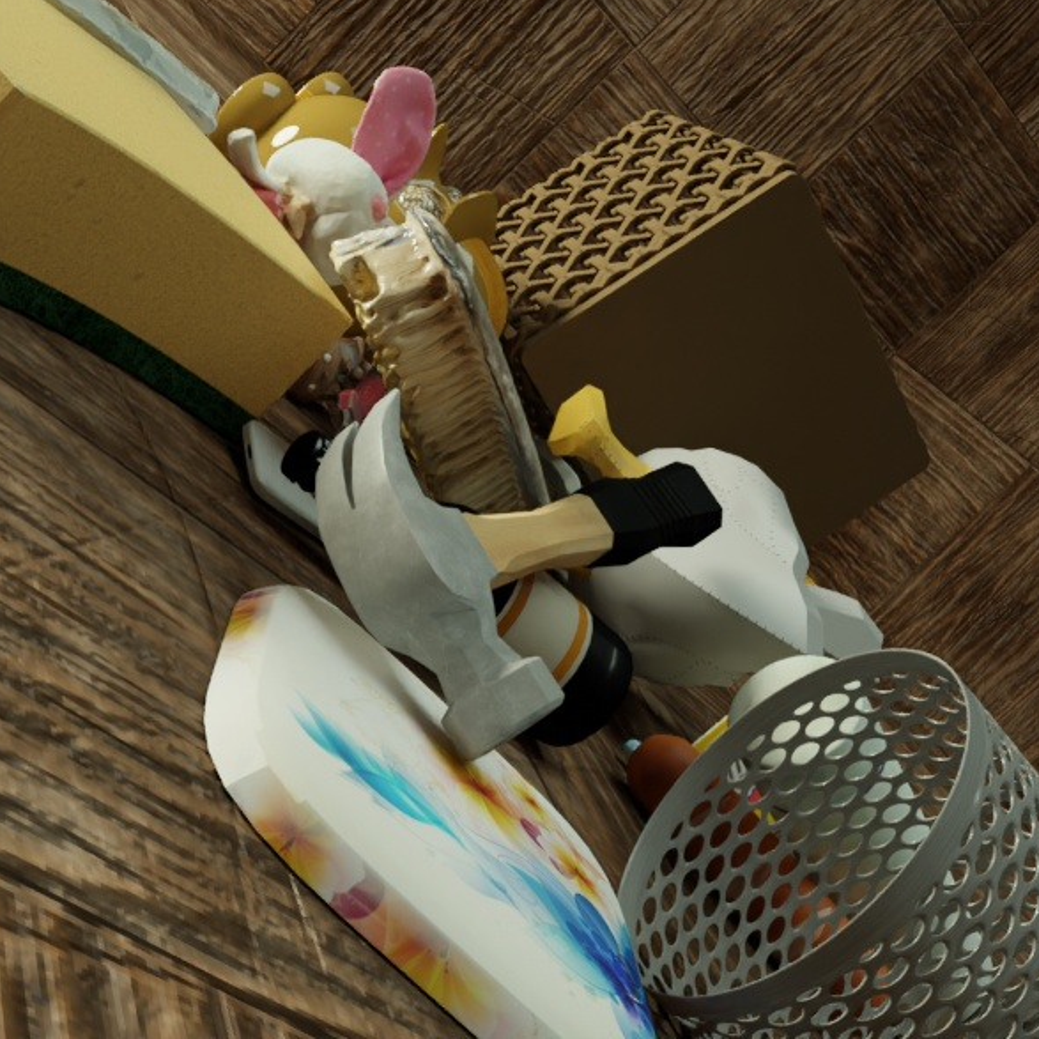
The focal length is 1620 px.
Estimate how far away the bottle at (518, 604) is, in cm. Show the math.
Edge pixels: (310, 429), (604, 728)
True size parallel to the image plane ~ 17.9 cm
Size in the image = sqrt((604 - 310)**2 + (728 - 429)**2) = 419 px
Depth = focal length * true size / size in the image = 1620 * 17.9 / 419 = 69.2 cm
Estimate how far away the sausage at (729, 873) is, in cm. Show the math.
Edge pixels: (658, 734), (748, 1014)
True size parallel to the image plane ~ 13.9 cm
Size in the image = sqrt((748 - 658)**2 + (1014 - 734)**2) = 294 px
Depth = focal length * true size / size in the image = 1620 * 13.9 / 294 = 76.6 cm
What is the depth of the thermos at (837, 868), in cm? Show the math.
Edge pixels: (861, 654), (858, 1038)
True size parallel to the image plane ~ 18.9 cm
Size in the image = sqrt((861 - 858)**2 + (1038 - 654)**2) = 384 px
Depth = focal length * true size / size in the image = 1620 * 18.9 / 384 = 79.7 cm
